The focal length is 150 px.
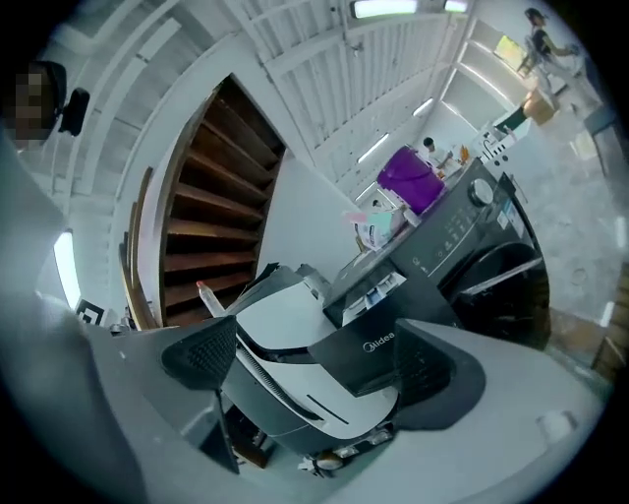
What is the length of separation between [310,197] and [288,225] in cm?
45.4

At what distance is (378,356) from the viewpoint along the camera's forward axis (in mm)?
166

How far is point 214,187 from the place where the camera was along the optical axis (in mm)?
1130

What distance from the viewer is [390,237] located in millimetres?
401

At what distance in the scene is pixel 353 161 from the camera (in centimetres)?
367.6

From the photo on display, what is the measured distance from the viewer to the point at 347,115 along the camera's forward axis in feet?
6.79

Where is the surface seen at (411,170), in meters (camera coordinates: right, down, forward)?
(0.271, -0.209, 0.341)

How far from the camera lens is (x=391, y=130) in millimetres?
3339

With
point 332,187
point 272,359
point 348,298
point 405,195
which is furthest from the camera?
point 332,187

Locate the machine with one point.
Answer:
(473,246)

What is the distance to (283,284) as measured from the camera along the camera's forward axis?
60.4 cm

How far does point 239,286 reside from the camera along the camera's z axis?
1.71 m

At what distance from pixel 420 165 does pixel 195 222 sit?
4.765ft

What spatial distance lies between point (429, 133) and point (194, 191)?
245.47 inches

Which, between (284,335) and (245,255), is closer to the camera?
(284,335)

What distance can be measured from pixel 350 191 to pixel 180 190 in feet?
16.16

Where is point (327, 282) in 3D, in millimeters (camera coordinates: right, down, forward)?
(142, 349, 1433)

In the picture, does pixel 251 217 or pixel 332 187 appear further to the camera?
pixel 332 187
